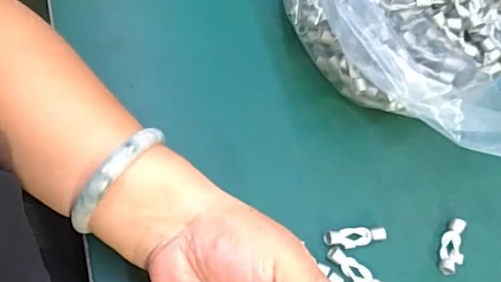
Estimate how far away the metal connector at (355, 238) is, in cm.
32.4
